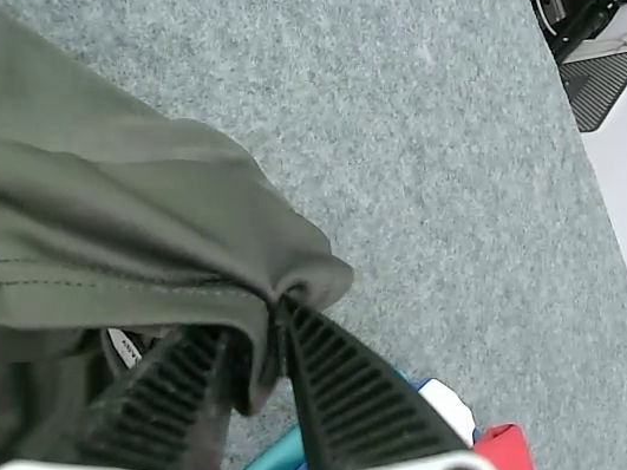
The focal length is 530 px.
**If I'm looking through this camera, how far away is point <529, 149> (centimetres)? Leave out the unit.**
38.7

**Between point <287, 10> and point <508, 196>, which is at greater depth?**
point <508, 196>

**From the camera, how far is point <305, 201> (centimetres)? Leave out the unit.**
28.3

**how far away is point <518, 229> from point <305, 201>
Give it in centimetres. Leave out the unit.**
18.1

**What's the camera-distance offset of point <518, 229> beyond point <374, 278> (centimetres)? Leave out the unit.**
7.2

**Give me the depth of point <405, 298>. Give it in centimetres. Leave out the unit.**
32.7

